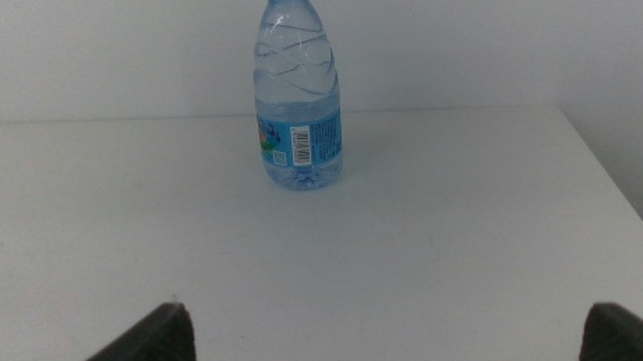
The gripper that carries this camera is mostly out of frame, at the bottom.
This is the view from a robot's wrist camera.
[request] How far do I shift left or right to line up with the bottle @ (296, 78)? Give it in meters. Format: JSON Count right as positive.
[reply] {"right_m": -0.050}
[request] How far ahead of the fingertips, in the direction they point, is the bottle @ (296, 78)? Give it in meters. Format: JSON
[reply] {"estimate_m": 0.360}
